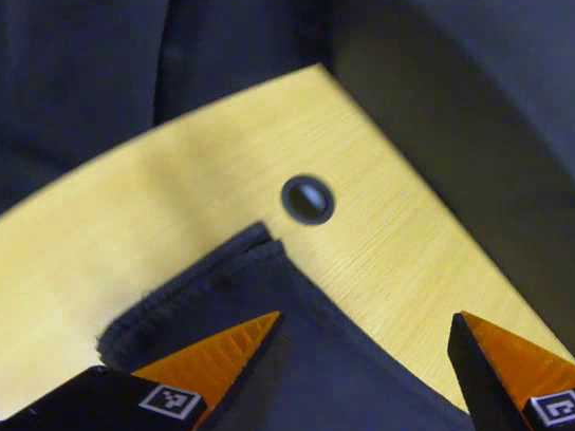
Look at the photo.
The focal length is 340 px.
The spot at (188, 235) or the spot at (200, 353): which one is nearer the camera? the spot at (200, 353)
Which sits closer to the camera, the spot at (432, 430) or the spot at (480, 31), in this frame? the spot at (480, 31)
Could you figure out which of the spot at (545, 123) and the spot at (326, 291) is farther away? the spot at (326, 291)
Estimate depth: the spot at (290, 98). 31.6 cm
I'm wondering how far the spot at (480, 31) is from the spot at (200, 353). 26.0 cm
